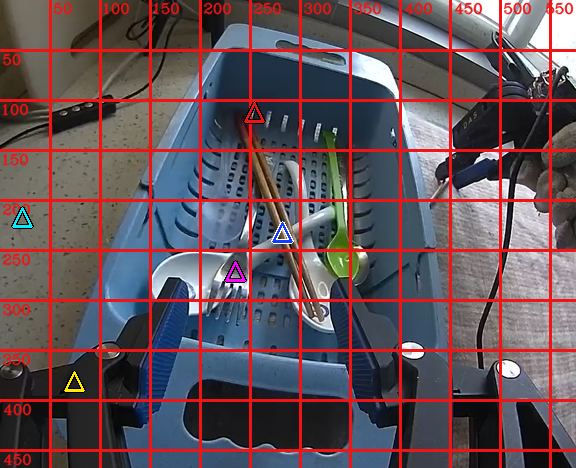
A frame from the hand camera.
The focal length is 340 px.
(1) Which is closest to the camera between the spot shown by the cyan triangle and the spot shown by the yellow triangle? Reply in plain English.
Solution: That's the spot shown by the yellow triangle.
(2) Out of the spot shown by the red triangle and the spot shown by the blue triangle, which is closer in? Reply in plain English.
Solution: The spot shown by the blue triangle is closer.
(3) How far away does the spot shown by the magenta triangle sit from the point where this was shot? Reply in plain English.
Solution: The camera is 226 millimetres from the spot shown by the magenta triangle.
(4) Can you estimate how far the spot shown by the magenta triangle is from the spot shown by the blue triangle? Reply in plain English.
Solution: ~43 millimetres
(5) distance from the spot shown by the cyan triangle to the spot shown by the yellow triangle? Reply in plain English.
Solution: Just about 223 millimetres.
